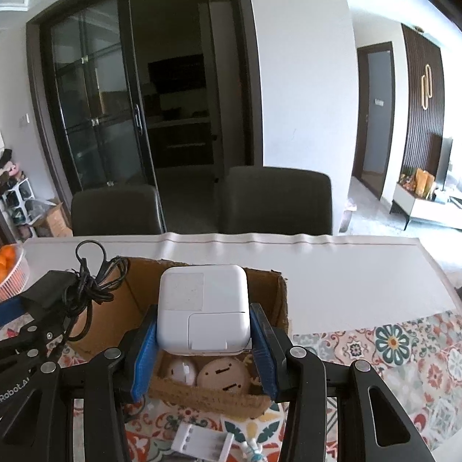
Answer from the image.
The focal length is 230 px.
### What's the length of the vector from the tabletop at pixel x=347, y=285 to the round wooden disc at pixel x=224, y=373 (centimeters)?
Best guess: 33.1 cm.

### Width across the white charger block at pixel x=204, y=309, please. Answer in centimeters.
4.2 cm wide.

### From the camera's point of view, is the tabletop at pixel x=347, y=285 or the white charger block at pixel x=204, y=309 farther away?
The tabletop is farther.

